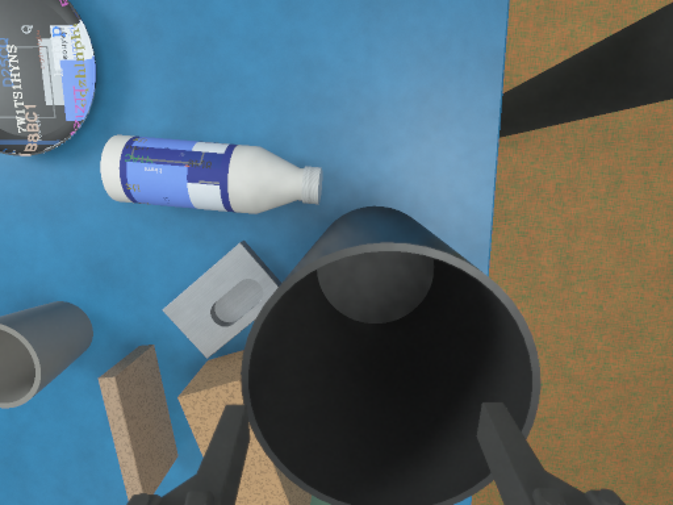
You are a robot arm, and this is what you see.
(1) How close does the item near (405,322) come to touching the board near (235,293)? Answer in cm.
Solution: 3
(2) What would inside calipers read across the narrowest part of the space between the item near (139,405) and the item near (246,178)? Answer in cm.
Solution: 14
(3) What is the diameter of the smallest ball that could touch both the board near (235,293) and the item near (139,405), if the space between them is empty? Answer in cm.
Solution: 4
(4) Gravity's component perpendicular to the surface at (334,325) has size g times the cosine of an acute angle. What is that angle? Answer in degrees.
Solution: 89
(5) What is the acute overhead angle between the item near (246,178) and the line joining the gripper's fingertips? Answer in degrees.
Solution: 5
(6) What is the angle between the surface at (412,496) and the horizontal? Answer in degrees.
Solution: 89
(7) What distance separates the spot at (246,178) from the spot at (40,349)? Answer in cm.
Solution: 22
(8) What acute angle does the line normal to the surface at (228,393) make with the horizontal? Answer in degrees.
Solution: 90
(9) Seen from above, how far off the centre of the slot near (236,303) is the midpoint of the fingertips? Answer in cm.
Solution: 12
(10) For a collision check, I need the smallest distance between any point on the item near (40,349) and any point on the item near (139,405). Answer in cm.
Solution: 4
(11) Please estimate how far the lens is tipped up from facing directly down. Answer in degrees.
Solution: 12
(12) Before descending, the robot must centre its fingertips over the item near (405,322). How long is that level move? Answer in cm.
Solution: 1
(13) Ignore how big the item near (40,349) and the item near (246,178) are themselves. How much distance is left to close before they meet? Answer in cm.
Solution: 12
